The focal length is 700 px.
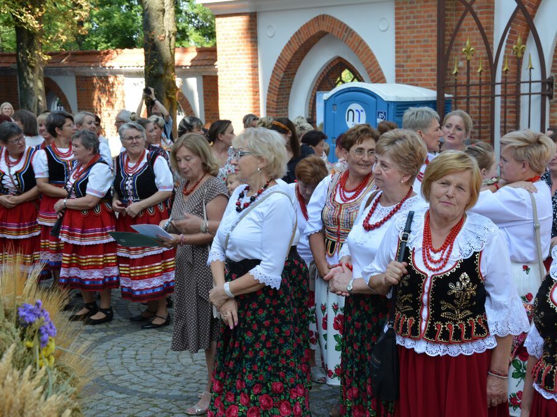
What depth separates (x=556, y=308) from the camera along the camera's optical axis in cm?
268

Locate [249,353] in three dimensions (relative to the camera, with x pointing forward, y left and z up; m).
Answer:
(3.98, 0.16, -0.83)

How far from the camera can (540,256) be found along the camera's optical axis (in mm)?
3870

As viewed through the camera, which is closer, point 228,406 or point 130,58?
point 228,406

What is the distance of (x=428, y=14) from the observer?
1114 cm

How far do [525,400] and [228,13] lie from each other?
12.0 metres

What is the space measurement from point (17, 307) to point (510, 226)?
2704 mm

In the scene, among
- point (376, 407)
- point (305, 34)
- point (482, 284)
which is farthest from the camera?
point (305, 34)

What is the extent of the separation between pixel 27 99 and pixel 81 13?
9.42 feet

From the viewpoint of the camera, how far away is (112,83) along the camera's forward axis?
64.0ft

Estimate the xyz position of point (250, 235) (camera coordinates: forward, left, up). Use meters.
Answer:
(3.88, 0.15, -0.15)

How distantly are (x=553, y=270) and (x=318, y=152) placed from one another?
16.2 feet

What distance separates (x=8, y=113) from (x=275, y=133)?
29.2ft

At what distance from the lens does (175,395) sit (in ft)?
16.8

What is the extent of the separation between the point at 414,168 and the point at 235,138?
3.41 feet

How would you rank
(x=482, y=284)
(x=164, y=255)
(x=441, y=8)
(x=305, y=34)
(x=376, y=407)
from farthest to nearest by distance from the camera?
(x=305, y=34), (x=441, y=8), (x=164, y=255), (x=376, y=407), (x=482, y=284)

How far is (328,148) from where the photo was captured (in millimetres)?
8234

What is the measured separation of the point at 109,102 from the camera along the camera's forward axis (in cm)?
1974

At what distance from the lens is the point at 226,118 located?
47.4 ft

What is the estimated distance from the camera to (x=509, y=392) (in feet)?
12.6

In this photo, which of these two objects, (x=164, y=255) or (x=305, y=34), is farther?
(x=305, y=34)

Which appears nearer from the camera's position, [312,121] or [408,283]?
[408,283]

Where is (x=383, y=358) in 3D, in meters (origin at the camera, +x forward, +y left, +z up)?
(3.30, -0.50, -0.71)
